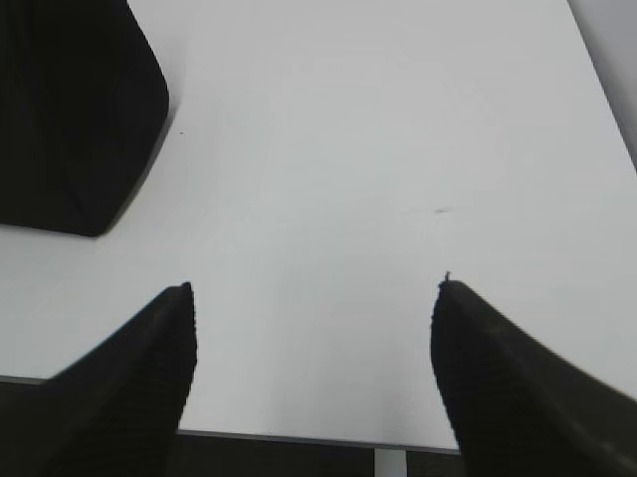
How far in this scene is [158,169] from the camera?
1.361 ft

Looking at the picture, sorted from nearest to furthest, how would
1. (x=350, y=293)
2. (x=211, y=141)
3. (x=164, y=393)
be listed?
(x=164, y=393), (x=350, y=293), (x=211, y=141)

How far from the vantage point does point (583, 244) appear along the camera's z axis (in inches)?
15.04

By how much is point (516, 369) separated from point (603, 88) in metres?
0.51

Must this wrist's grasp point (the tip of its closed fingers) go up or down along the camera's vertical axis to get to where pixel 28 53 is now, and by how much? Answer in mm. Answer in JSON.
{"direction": "up", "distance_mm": 118}

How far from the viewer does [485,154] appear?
0.43 metres

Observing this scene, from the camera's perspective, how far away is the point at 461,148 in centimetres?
43.6

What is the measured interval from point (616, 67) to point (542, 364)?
1.746 ft

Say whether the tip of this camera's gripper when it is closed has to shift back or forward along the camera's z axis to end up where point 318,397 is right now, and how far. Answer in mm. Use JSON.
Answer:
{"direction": "forward", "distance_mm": 193}

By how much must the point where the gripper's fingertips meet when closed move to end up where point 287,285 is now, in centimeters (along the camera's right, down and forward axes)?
(-2.3, 2.2, 23.6)

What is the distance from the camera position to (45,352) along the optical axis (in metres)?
0.33

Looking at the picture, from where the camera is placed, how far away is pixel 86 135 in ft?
1.09

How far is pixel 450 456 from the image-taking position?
1.010 ft

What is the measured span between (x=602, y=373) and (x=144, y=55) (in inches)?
16.01

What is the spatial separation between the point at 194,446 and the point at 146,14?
1.461ft

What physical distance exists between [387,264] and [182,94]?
25.7 centimetres

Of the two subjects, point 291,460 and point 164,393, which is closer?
point 164,393

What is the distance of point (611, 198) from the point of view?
1.339ft

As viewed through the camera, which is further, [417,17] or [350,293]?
[417,17]

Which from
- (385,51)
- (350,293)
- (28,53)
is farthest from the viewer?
(385,51)

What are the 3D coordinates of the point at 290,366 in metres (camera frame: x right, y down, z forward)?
(-0.020, 0.097, 0.324)

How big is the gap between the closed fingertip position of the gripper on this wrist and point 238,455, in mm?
217

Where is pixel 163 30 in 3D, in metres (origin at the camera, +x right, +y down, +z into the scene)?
(-0.166, -0.201, 0.519)

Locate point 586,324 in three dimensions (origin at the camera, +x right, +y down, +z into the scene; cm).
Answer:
(18.6, 7.3, 34.5)

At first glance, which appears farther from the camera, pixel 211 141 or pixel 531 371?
pixel 211 141

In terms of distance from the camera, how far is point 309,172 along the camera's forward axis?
0.42m

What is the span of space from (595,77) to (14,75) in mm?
499
